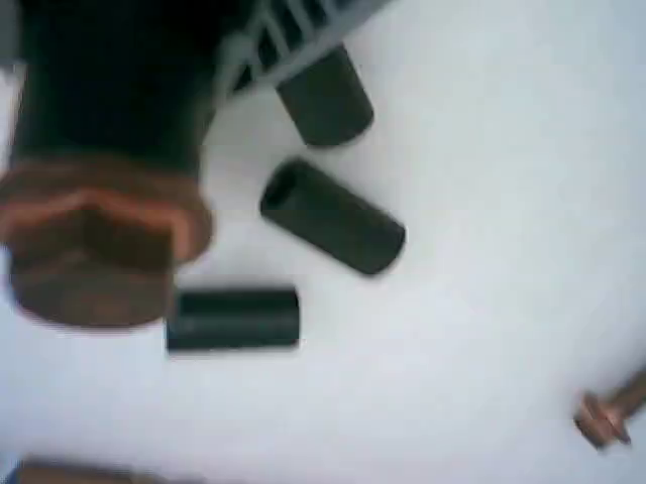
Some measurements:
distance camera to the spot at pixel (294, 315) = 0.222 meters
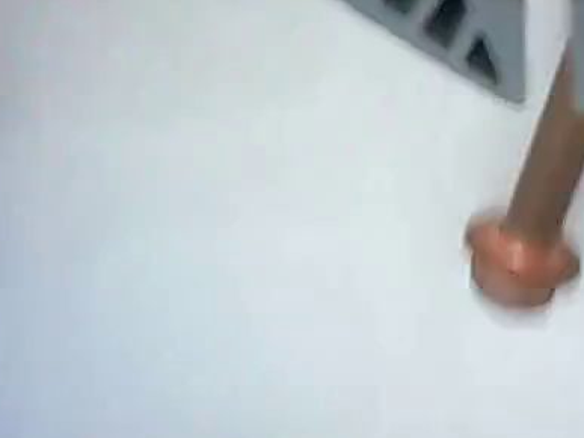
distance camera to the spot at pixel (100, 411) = 0.209 meters
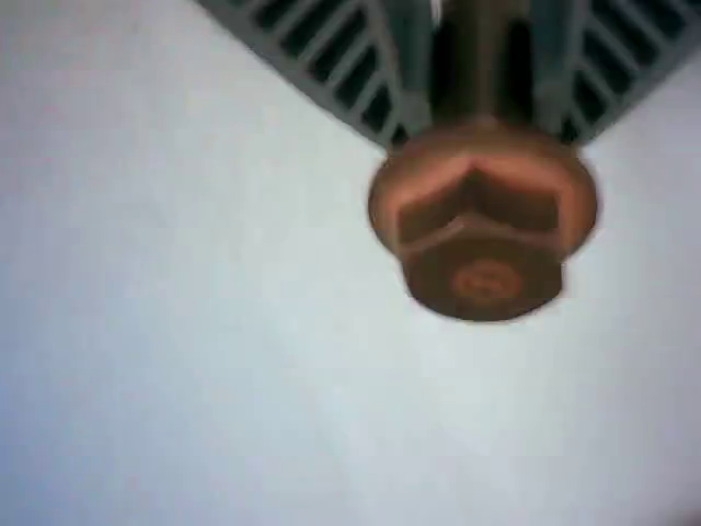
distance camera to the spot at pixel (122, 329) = 0.180 meters
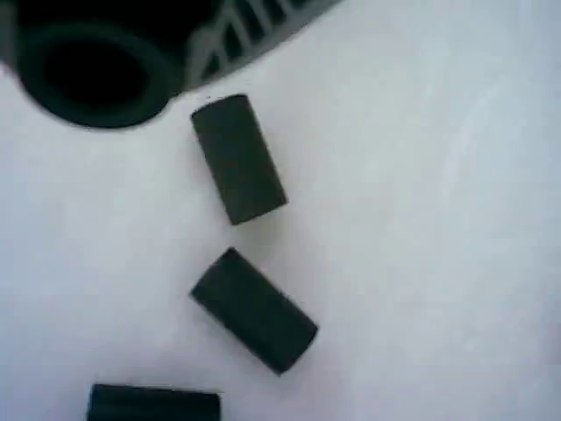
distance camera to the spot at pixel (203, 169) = 0.276 meters
